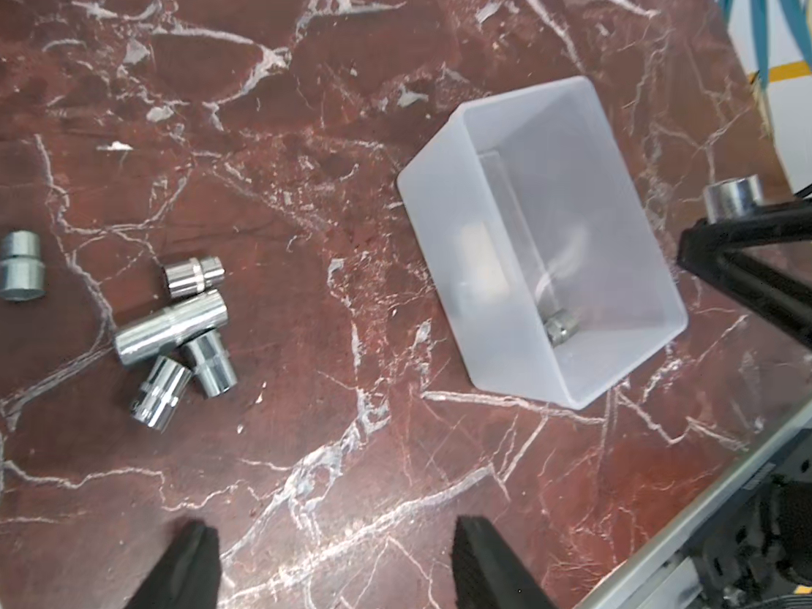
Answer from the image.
### Should the hand be moved left or right to match up with the shiny steel socket at (153, 336)?
left

### How much more must the gripper move forward for its fingers to be level with the shiny steel socket at (153, 336)?
roughly 11.0 cm

